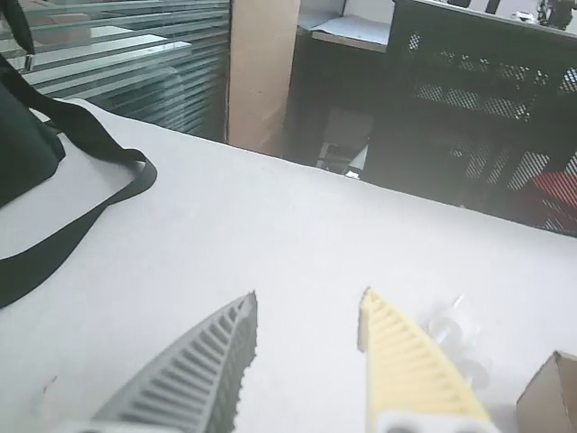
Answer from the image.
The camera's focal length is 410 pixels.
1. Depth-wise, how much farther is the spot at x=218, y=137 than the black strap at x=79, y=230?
approx. 72.5 centimeters
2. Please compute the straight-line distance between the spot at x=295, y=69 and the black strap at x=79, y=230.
approx. 118.5 centimeters
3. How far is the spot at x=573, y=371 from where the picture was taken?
approx. 22.0 centimeters
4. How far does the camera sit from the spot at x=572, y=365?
approx. 21.8 centimeters
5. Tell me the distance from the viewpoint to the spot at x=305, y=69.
approx. 151.7 centimeters
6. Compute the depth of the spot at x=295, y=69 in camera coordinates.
approx. 138.3 centimeters
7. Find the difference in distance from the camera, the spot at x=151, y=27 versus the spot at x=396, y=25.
approx. 32.5 centimeters
